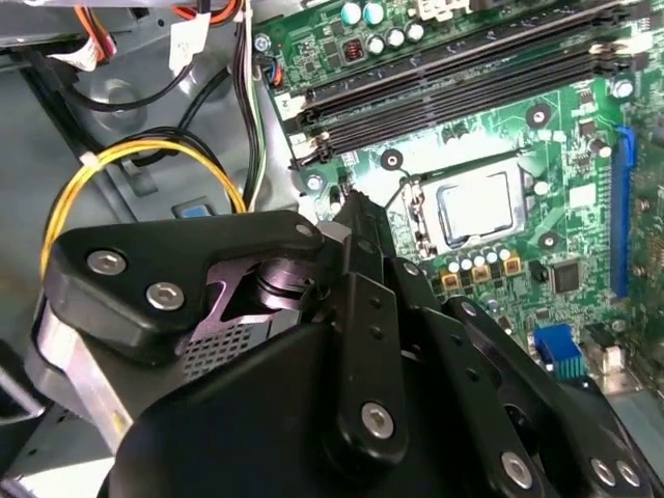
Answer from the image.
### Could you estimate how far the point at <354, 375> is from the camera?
The point at <354, 375> sits about 71 mm away.

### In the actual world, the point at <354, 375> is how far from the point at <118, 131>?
Around 212 mm.

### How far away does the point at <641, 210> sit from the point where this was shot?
It's about 198 mm away.

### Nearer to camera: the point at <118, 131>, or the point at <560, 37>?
Going with the point at <560, 37>.

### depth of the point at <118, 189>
The point at <118, 189> sits about 240 mm away.

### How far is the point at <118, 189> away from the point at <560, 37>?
Straight line: 241 mm.

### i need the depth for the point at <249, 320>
Looks like 108 mm.

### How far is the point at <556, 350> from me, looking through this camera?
About 255 mm.

